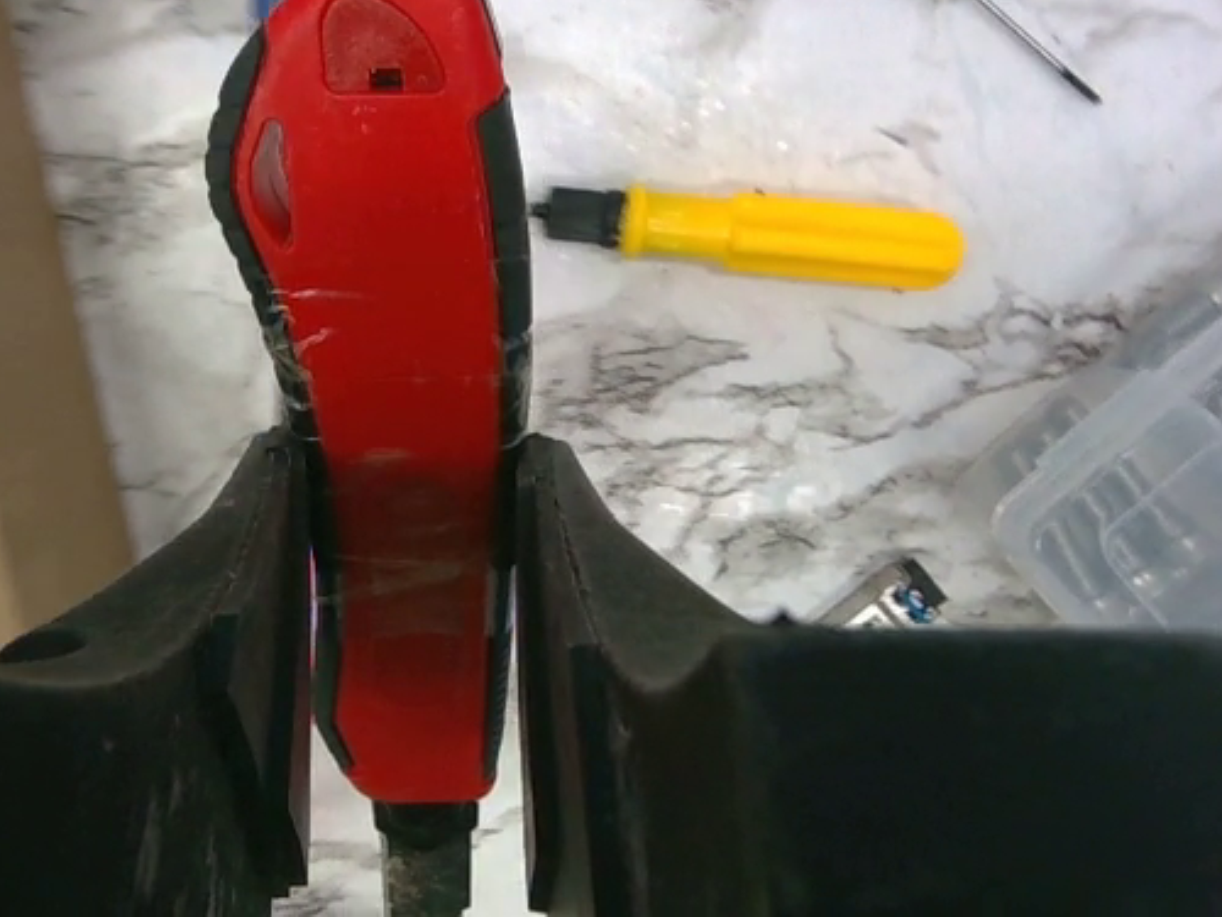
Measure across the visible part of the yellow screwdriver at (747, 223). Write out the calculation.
Physical size: about 1.9 cm
Opposite edges: (743, 271), (751, 193)
Size in the image = sqrt((751 - 743)^2 + (271 - 193)^2) = 78 px
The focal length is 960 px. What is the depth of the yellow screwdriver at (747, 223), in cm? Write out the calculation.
Distance from the camera = focal length * physical size / size in the image = 960 * 1.9 / 78 = 23.4 cm
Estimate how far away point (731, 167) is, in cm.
24.1
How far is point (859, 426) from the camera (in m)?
0.247
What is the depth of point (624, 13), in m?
0.238
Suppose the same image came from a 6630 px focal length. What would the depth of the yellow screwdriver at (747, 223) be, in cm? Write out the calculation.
Distance from the camera = focal length * physical size / size in the image = 6630 * 1.9 / 78 = 161.5 cm
